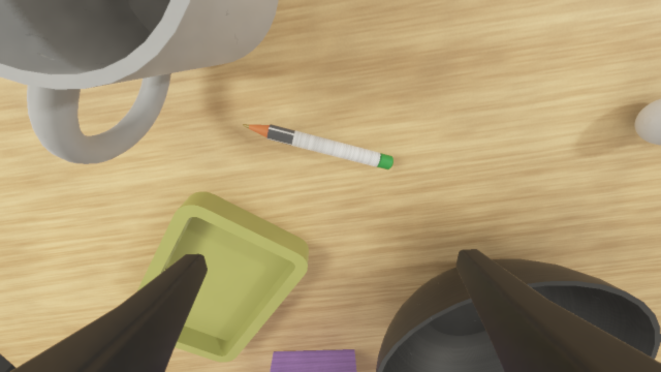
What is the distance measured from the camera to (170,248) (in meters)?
0.170

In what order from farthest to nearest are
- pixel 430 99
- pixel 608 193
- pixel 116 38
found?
1. pixel 608 193
2. pixel 430 99
3. pixel 116 38

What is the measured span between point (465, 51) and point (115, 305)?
0.975 feet

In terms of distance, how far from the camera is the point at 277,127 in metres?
0.148

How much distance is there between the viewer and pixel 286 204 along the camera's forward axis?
17.6 centimetres

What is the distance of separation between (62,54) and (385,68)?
0.123 meters

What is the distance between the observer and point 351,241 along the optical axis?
19.1cm

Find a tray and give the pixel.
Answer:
(232, 272)

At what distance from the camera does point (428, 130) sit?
156 millimetres

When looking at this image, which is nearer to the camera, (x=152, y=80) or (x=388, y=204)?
(x=152, y=80)

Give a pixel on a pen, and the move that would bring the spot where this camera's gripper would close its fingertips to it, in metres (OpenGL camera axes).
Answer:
(322,145), offset (-0.005, 0.048, -0.056)

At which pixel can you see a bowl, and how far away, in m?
[467, 334], 0.233 m

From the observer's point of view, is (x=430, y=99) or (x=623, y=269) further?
(x=623, y=269)

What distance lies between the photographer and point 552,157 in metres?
0.165

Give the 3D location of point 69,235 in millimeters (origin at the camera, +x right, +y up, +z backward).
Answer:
(-175, -33, -184)

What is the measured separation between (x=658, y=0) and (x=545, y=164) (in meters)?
0.087

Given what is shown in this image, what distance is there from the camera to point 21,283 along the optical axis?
203 mm

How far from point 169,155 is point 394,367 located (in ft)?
0.708

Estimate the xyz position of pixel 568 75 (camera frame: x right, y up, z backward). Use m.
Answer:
(0.125, 0.058, -0.144)

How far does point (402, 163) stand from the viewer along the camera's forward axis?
16.5cm
